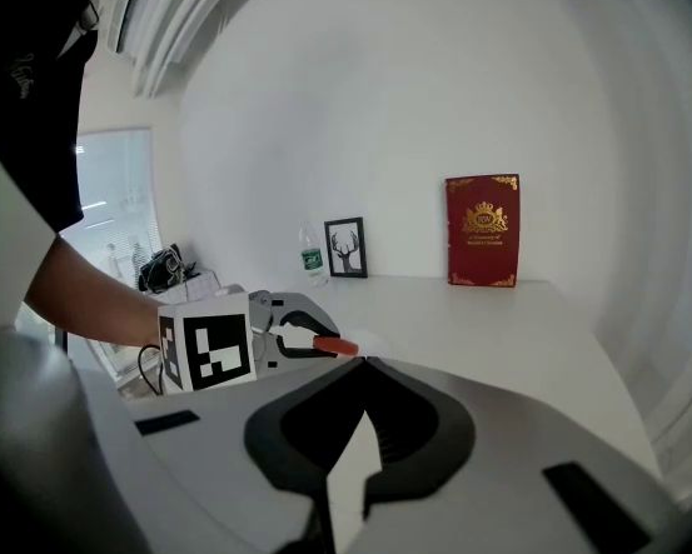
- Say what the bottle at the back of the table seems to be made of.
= It seems to be made of clear plastic.
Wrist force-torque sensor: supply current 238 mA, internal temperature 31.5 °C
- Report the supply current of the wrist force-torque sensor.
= 238 mA
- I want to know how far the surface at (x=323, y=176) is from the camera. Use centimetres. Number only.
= 59.9
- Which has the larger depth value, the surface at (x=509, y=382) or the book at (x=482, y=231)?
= book at (x=482, y=231)
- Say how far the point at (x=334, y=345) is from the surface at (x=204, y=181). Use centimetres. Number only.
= 156.8
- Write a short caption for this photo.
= Grippers at a white table
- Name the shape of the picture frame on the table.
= Rectangular
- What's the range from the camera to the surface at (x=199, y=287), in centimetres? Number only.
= 136.2
